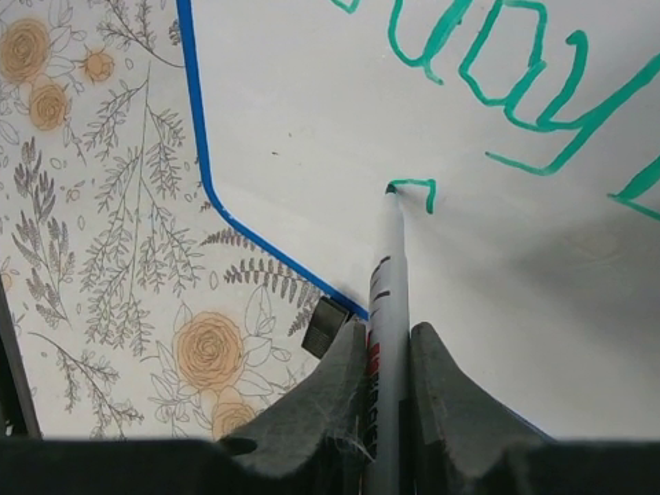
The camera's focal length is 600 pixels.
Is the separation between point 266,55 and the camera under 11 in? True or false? true
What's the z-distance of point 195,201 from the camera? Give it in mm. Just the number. 318
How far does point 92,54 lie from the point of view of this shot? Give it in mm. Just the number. 353
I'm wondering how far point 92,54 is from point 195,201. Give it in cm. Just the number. 11.2
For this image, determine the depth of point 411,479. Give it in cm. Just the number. 9.9
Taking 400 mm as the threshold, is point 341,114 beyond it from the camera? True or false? false
